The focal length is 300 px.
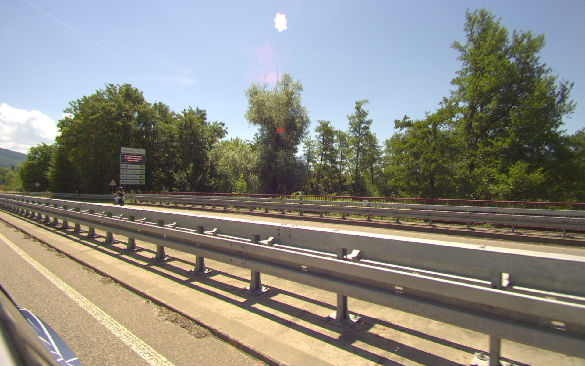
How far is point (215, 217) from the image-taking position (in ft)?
60.2

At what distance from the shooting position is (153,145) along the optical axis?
41.0 meters

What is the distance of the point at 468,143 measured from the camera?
26878 millimetres

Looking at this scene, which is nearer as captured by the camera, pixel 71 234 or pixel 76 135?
pixel 71 234

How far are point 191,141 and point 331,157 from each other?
57.0 feet

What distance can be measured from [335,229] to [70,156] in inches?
2210

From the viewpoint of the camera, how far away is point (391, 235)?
37.0 feet

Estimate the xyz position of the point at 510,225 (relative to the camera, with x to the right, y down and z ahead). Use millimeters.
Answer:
(7462, 1406, 10176)

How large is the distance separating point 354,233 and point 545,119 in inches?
743

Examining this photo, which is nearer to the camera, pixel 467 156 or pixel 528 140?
pixel 528 140

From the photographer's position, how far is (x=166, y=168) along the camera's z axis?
42209 mm

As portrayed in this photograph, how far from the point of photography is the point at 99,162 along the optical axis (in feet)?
139

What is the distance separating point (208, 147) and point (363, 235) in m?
33.2

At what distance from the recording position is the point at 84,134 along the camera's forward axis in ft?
151

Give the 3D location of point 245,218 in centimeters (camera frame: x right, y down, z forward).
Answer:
(-244, 204, 1737)

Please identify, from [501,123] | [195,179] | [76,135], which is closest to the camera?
[501,123]

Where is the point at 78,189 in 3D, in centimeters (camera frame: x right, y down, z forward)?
(-3616, 124, 5238)

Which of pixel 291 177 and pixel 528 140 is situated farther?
pixel 291 177

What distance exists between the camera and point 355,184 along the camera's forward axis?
37.6m

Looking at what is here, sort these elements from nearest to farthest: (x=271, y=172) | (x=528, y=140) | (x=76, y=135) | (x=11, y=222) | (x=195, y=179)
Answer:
(x=11, y=222)
(x=528, y=140)
(x=195, y=179)
(x=271, y=172)
(x=76, y=135)

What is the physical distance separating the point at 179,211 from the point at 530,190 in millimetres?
27783

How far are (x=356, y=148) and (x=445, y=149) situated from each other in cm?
1273

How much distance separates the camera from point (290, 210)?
1649 cm
